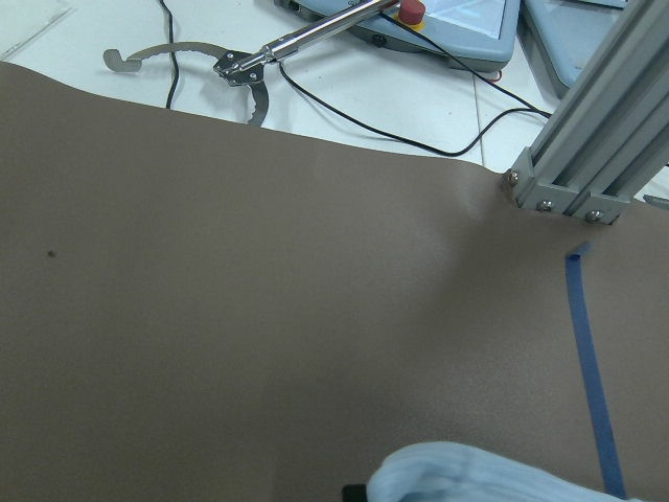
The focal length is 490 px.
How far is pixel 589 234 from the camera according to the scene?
303mm

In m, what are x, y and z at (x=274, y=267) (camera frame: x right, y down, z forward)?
(-0.032, 0.007, 0.254)

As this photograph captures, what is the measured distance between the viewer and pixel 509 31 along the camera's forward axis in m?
0.578

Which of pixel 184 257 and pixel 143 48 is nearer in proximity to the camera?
pixel 184 257

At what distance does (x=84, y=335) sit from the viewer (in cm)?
21.7

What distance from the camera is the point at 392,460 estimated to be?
195mm

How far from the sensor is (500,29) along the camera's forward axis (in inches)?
22.77

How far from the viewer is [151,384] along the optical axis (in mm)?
209

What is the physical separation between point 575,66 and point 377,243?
44.3cm

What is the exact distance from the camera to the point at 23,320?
216 mm

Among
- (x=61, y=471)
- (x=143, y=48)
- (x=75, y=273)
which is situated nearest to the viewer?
(x=61, y=471)

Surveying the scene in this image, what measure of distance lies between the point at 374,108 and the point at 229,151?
254 mm

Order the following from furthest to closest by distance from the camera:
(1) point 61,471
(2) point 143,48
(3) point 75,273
(2) point 143,48 > (3) point 75,273 > (1) point 61,471

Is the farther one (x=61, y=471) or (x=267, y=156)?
(x=267, y=156)

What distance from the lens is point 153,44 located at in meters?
0.504

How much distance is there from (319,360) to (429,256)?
9.0 cm

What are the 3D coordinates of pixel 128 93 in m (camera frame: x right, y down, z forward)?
(-0.196, -0.152, 0.459)

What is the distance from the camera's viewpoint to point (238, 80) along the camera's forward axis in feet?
1.488

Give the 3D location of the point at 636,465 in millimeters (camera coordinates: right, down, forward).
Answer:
(140, 99, 225)

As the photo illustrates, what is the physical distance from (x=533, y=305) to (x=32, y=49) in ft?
1.666

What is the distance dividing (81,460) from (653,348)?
0.284m

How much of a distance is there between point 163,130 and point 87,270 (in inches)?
4.10
